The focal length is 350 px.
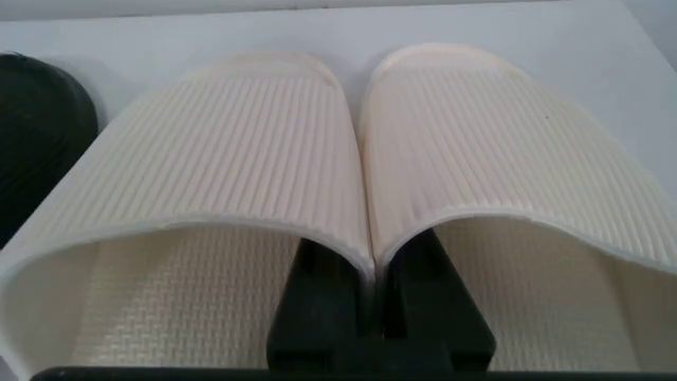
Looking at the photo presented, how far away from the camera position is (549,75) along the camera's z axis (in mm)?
186

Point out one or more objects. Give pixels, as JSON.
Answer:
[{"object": "cream slippers", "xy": [243, 138]}]

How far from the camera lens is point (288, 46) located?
199 mm
